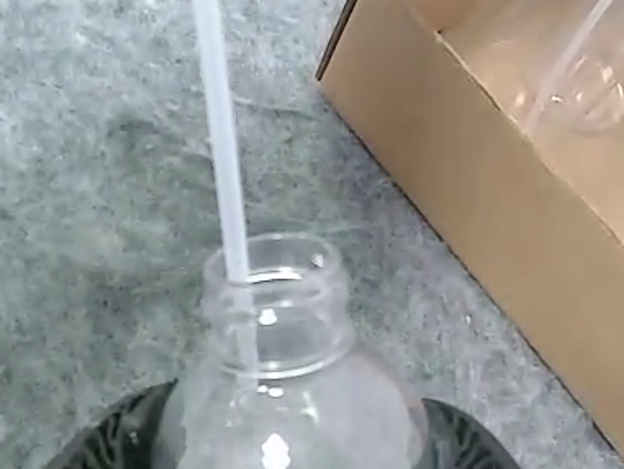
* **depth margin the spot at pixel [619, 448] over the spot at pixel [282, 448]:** 9 cm
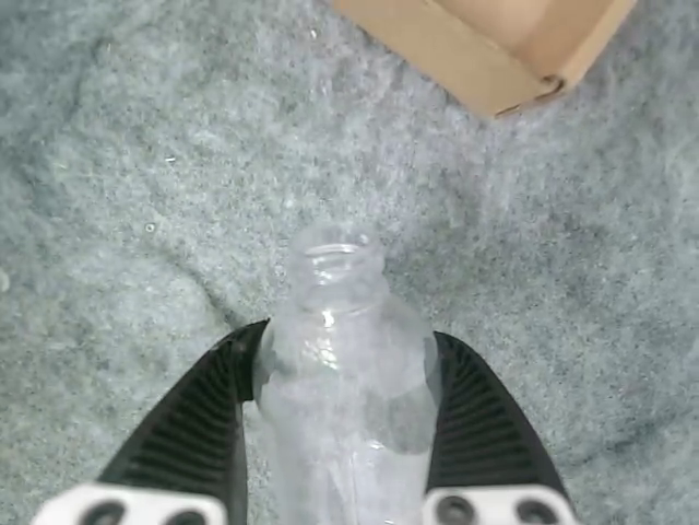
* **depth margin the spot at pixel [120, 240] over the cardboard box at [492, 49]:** 5 cm
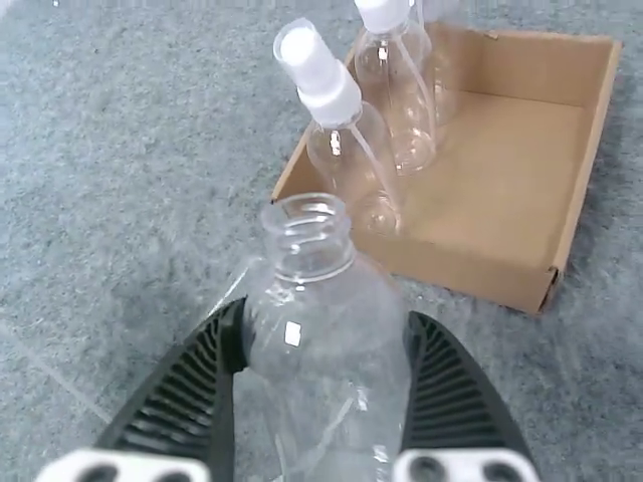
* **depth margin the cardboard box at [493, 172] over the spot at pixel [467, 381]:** 20 cm
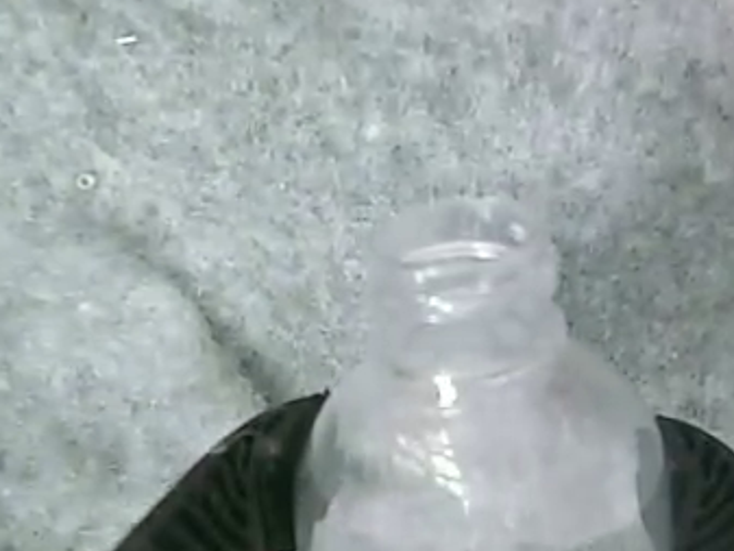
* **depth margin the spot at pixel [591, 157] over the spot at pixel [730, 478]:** 5 cm
